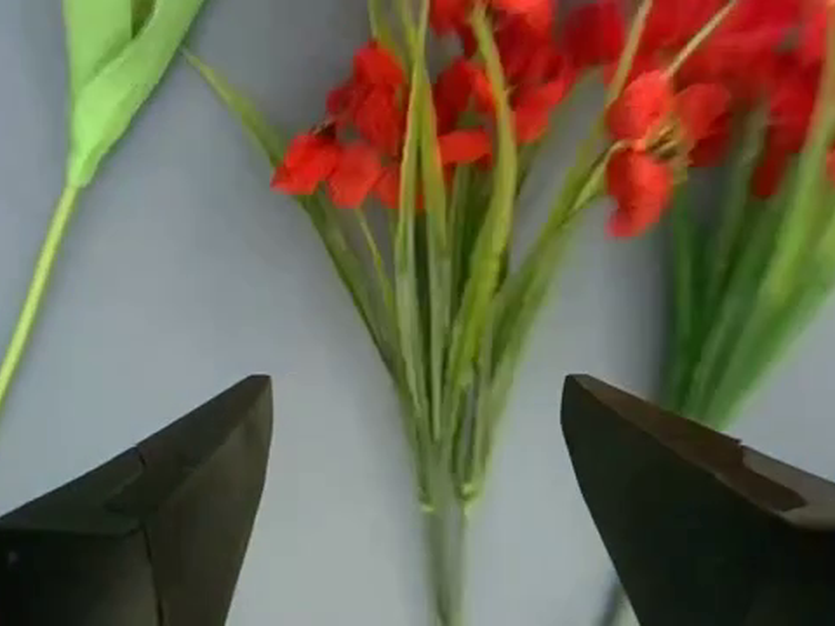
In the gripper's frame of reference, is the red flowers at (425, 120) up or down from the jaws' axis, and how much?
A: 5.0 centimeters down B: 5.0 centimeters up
B
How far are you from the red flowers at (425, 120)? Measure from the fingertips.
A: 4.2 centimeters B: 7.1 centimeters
B
